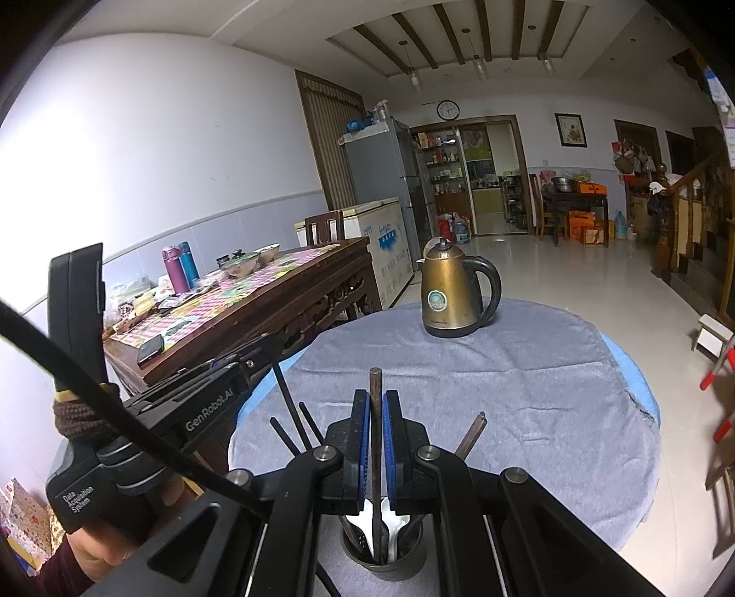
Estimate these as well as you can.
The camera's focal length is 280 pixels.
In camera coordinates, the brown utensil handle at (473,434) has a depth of 0.19 m.
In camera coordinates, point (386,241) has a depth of 2.32 m.
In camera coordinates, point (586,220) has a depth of 2.99 m.
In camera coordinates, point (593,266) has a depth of 2.33 m.
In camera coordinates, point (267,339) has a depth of 0.19 m.
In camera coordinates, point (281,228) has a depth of 2.06 m.
